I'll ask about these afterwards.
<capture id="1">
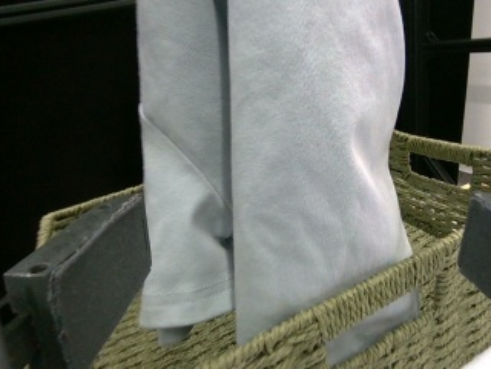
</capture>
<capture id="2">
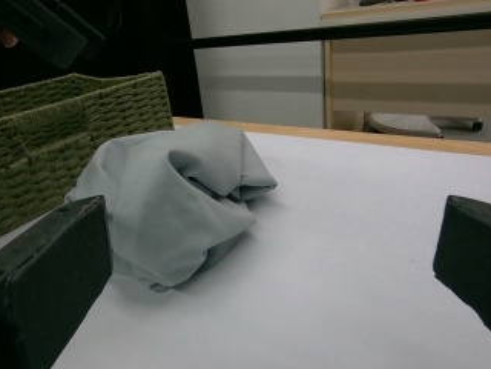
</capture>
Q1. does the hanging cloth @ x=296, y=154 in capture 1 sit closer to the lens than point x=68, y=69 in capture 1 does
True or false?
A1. true

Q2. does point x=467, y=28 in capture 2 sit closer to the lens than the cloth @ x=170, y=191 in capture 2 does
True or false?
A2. false

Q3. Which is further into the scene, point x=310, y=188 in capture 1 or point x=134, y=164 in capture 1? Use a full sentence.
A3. Of point x=310, y=188 in capture 1 and point x=134, y=164 in capture 1, the more remote from the camera is point x=134, y=164 in capture 1.

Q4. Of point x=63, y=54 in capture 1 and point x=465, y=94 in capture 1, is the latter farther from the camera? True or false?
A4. true

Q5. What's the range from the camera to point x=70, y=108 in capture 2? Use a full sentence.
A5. From where the picture was taken, point x=70, y=108 in capture 2 is about 41.0 cm away.

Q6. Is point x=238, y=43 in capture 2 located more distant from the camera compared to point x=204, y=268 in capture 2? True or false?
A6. true

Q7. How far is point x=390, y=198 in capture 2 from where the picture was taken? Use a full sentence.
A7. Point x=390, y=198 in capture 2 lies at roughly 34.1 cm from the camera.

